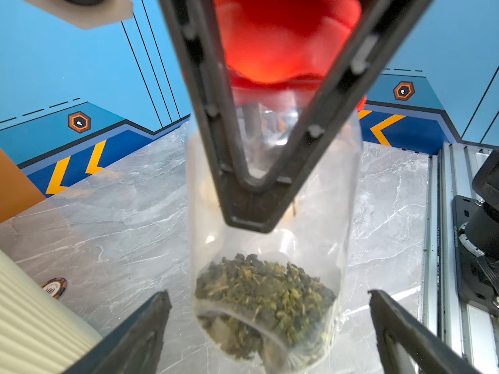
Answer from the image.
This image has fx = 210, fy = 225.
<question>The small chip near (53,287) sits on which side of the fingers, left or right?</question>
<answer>left</answer>
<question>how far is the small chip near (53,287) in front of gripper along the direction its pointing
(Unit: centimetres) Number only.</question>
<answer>14.4</answer>
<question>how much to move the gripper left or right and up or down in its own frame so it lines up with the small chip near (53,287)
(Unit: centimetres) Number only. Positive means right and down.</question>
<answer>(-31.5, 17.5)</answer>
